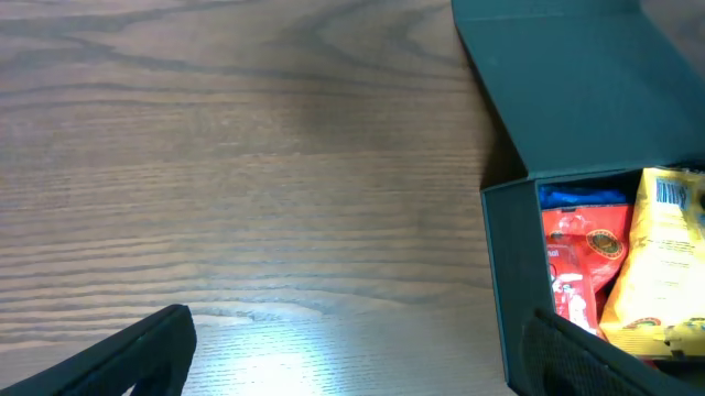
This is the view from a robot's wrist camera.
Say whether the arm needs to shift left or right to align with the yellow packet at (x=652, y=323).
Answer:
Right.
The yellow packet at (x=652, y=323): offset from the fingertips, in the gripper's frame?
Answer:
24.1 centimetres to the right, then 14.5 centimetres down, then 14.2 centimetres forward.
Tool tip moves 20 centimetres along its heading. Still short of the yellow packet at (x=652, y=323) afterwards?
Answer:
No.
